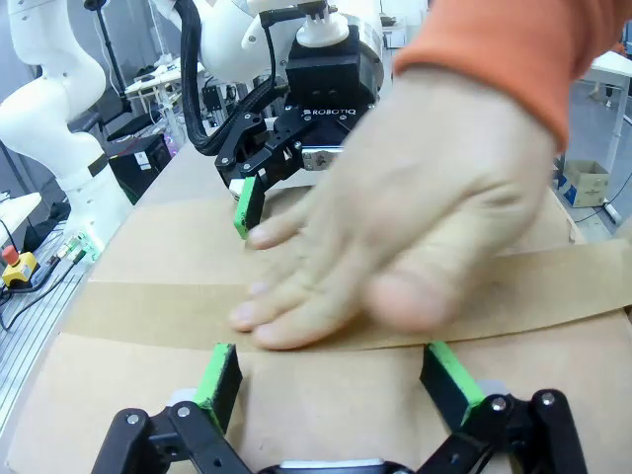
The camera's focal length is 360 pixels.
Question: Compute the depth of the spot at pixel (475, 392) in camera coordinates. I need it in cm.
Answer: About 9.5 cm.

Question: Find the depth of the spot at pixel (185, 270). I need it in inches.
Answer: About 8.7 in.

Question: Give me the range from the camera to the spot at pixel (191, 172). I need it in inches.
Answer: About 22.9 in.

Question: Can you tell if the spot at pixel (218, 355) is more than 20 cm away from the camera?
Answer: Nope.

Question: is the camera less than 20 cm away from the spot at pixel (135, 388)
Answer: Yep.

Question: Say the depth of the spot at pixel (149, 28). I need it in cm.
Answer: About 370.5 cm.

